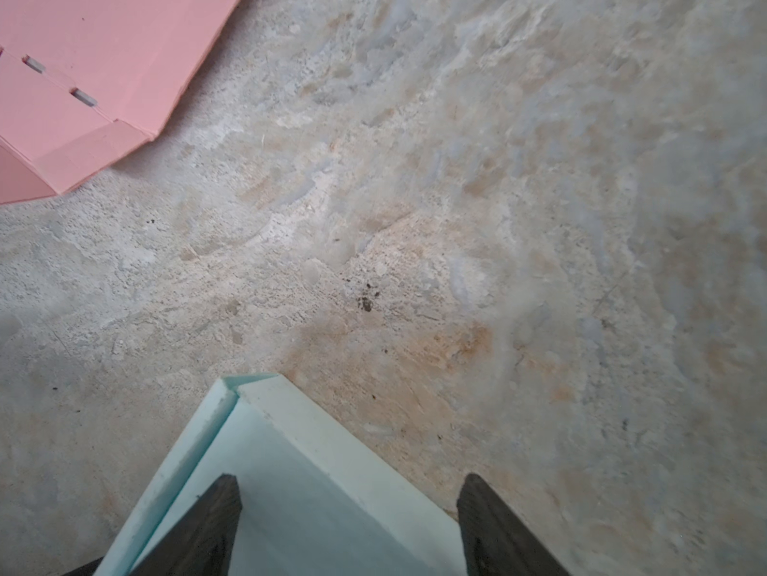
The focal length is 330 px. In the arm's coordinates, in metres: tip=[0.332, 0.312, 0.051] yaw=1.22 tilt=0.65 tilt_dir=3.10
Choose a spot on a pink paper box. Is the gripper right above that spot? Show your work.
Pink paper box: at (66, 74)
Going straight down, the gripper lands at: (355, 463)
Error right in the image ≈ -0.160 m
Error up in the image ≈ 0.183 m
Image right, in the arm's axes = (cos(yaw), sin(yaw)) = (cos(1.22), sin(1.22)) = (0.344, 0.939)
Image up, in the arm's axes = (-sin(yaw), cos(yaw)) = (-0.939, 0.344)
Move = error right * image right + error up * image up = -0.160 * (0.344, 0.939) + 0.183 * (-0.939, 0.344) = (-0.227, -0.087) m
Target = tip + move = (0.332, 0.312) + (-0.227, -0.087) = (0.105, 0.225) m
Distance to move = sqrt((-0.227)^2 + (-0.087)^2) = 0.243 m
Lined up (within 0.02 m)? 0.243 >= 0.02, so no
